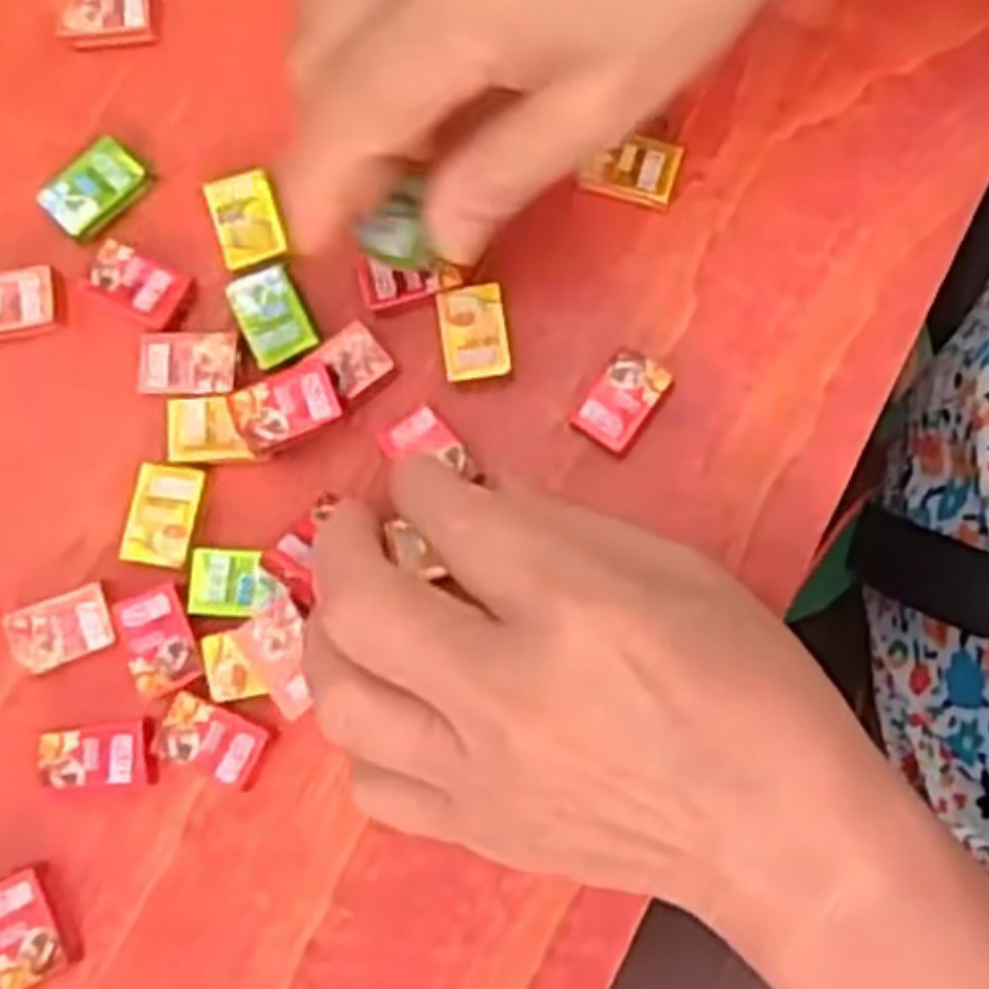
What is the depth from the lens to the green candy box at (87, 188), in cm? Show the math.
Opposite edges: (54, 224), (136, 152)
Physical size across the view: about 2.9 cm
Size in pixels = sqrt((136 - 54)^2 + (224 - 152)^2) = 109 px
Focal length: about 1200 px
Depth = focal length * physical size / size in pixels = 1200 * 2.9 / 109 = 31.9 cm
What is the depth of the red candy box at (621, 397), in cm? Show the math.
Opposite edges: (651, 358), (593, 442)
Physical size across the view: about 2.7 cm
Size in pixels = sqrt((651 - 593)^2 + (442 - 358)^2) = 102 px
Depth = focal length * physical size / size in pixels = 1200 * 2.7 / 102 = 31.8 cm
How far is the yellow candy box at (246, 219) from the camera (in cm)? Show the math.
Opposite edges: (234, 173), (262, 265)
Physical size across the view: about 2.6 cm
Size in pixels = sqrt((262 - 234)^2 + (265 - 173)^2) = 96 px
Depth = focal length * physical size / size in pixels = 1200 * 2.6 / 96 = 32.5 cm
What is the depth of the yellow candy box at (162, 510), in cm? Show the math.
Opposite edges: (174, 464), (151, 566)
Physical size across the view: about 2.6 cm
Size in pixels = sqrt((174 - 151)^2 + (566 - 464)^2) = 105 px
Depth = focal length * physical size / size in pixels = 1200 * 2.6 / 105 = 29.7 cm
